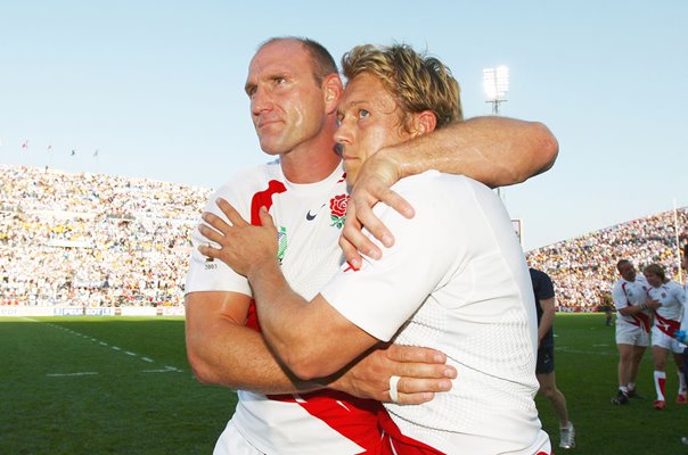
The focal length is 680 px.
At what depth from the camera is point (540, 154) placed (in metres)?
2.32

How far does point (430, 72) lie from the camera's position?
2.30 metres

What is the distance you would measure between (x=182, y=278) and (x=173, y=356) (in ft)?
118

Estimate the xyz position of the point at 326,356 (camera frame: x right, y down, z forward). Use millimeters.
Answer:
(-47, 346, 1829)

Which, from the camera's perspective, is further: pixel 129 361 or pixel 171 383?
pixel 129 361

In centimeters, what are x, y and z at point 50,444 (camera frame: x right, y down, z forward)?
(-344, 255, 802)

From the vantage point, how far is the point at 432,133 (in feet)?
7.27

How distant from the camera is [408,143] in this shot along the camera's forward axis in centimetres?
216

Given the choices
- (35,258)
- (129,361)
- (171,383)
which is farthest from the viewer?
(35,258)

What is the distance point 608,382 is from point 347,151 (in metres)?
12.3

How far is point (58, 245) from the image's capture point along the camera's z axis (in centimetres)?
5284

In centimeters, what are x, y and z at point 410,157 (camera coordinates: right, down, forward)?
(20, -21, 210)

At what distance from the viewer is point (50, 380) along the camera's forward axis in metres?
13.5

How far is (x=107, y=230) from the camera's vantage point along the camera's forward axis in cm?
5641

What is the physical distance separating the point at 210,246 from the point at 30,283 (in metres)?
49.7

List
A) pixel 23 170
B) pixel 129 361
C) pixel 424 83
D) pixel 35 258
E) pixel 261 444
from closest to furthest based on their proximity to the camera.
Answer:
pixel 424 83, pixel 261 444, pixel 129 361, pixel 35 258, pixel 23 170

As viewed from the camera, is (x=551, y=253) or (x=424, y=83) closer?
(x=424, y=83)

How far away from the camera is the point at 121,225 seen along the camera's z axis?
190 ft

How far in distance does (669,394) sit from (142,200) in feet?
190

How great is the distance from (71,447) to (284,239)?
6177mm

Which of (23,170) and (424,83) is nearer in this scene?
(424,83)

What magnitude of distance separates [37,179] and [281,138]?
211 ft

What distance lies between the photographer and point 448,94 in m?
2.35
